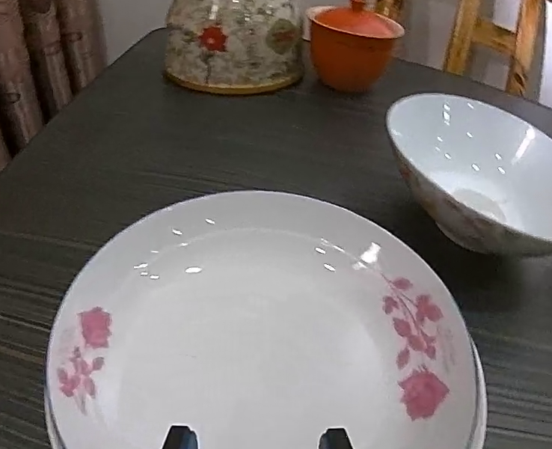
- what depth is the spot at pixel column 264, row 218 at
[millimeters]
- about 232 mm
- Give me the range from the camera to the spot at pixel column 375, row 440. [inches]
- about 6.7 in
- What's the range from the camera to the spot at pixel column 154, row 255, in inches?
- about 8.3 in
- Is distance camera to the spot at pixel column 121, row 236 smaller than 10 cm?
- no
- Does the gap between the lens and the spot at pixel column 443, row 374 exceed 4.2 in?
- yes
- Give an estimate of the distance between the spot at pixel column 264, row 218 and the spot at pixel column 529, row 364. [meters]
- about 0.171 m
